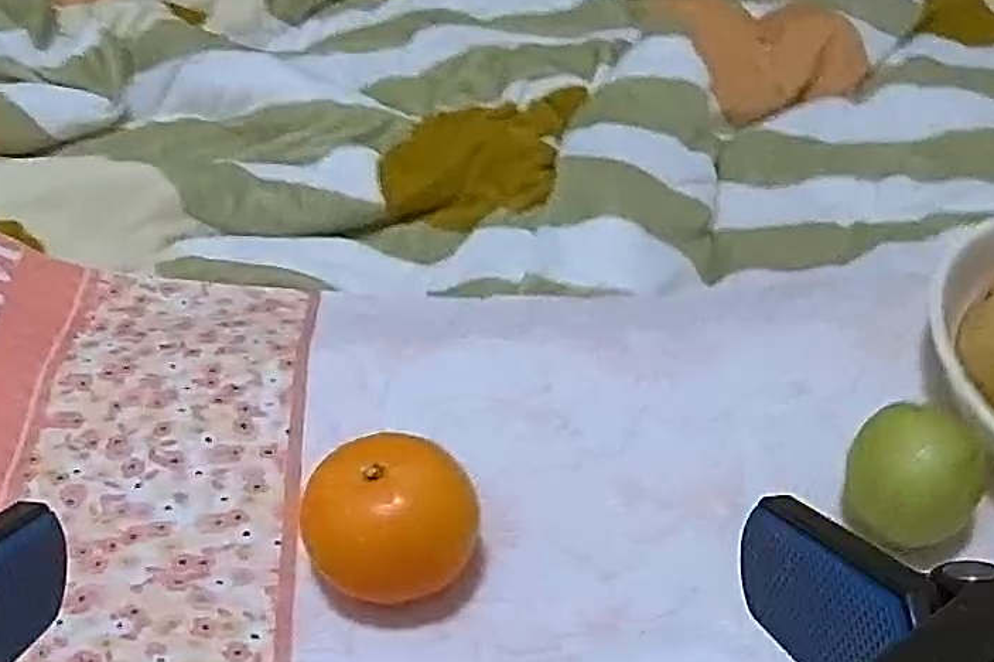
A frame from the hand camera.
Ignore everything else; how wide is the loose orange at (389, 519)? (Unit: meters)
About 0.059 meters, judging by the image.
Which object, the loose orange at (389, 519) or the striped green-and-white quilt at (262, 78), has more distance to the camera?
The striped green-and-white quilt is more distant.
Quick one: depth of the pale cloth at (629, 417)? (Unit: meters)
Estimated at 0.411 meters.
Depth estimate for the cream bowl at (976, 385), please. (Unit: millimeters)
367 millimeters, roughly.
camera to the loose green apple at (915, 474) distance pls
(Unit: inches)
I'd estimate 13.0 inches.
